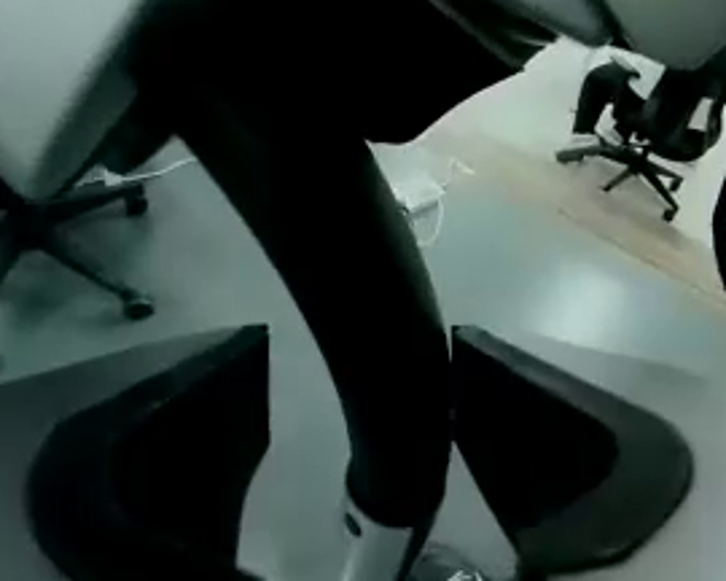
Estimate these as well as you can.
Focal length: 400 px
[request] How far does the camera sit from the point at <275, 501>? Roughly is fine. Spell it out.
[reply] twenty-nine inches
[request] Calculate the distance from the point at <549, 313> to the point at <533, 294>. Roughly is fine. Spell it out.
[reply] three inches
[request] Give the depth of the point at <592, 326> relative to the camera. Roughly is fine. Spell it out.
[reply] forty-two inches
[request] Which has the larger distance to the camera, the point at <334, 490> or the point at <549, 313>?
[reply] the point at <549, 313>
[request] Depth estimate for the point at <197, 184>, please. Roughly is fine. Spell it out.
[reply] forty-nine inches
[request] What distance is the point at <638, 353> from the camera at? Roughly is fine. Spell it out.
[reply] forty inches
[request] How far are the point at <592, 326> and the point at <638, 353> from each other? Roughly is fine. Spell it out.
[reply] six inches
